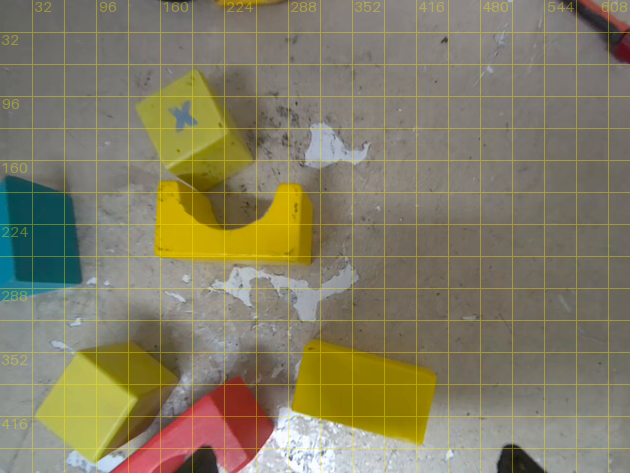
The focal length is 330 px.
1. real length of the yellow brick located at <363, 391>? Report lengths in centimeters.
5.8 cm
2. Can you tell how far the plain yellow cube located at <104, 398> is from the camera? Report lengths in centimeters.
12.4 cm
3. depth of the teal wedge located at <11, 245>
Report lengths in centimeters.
12.7 cm
